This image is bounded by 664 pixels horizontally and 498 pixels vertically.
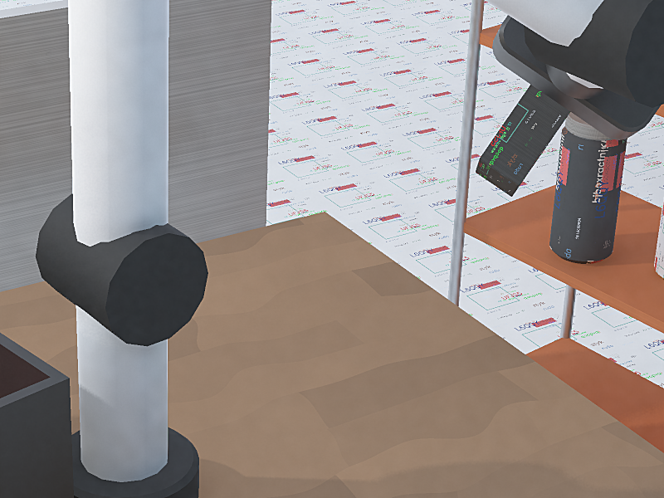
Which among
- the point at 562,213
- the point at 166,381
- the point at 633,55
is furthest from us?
the point at 562,213

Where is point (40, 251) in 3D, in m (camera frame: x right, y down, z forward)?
(-0.196, 0.002, 1.148)

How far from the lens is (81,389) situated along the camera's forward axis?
117.6 centimetres

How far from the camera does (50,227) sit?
1.142 meters

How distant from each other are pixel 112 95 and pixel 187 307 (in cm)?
16.2

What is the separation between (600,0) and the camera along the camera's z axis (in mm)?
1046

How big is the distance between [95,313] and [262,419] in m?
0.257

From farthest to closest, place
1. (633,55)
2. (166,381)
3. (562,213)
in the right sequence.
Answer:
(562,213)
(166,381)
(633,55)

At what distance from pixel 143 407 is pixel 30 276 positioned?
20.80 inches

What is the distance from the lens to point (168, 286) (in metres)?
1.122

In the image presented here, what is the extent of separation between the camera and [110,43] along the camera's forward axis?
1043 mm

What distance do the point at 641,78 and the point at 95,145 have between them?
1.123ft

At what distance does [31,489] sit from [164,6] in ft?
1.022

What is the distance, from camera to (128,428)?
3.842 ft

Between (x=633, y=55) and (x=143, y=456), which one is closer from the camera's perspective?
(x=633, y=55)

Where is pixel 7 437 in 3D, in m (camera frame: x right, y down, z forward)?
(-0.197, 0.114, 1.033)

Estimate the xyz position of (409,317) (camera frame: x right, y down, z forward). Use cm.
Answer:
(6.8, 6.0, 148.6)

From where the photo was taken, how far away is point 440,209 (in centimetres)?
334.6

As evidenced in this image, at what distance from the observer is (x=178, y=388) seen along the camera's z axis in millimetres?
1367

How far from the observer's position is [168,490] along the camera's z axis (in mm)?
1186

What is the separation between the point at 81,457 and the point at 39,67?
0.493 m

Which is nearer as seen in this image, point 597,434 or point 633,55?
point 633,55

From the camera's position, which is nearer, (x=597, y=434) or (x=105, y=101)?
(x=105, y=101)
